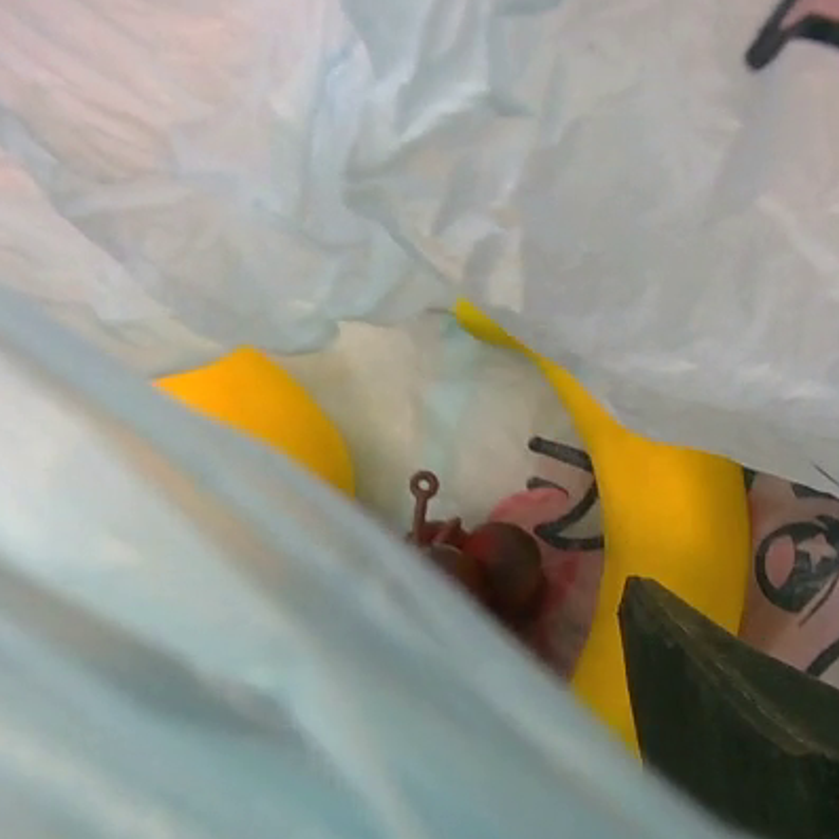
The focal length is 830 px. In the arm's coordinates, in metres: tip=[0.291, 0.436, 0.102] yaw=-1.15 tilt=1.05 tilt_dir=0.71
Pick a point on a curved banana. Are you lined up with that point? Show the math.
Curved banana: pixel (675, 504)
Where the gripper would land if lowered vertically: (570, 596)
Error right in the image ~ 0.033 m
Error up in the image ~ 0.020 m
Image right, in the arm's axes = (cos(yaw), sin(yaw)) = (cos(-1.15), sin(-1.15)) = (0.408, -0.913)
Image up, in the arm's axes = (-sin(yaw), cos(yaw)) = (0.913, 0.408)
Move = error right * image right + error up * image up = 0.033 * (0.408, -0.913) + 0.020 * (0.913, 0.408) = (0.032, -0.022) m
Goal = tip + move = (0.291, 0.436) + (0.032, -0.022) = (0.323, 0.414) m
Length of the move = sqrt(0.032**2 + (-0.022)**2) = 0.039 m
Lined up (within 0.02 m)? 0.039 >= 0.02, so no
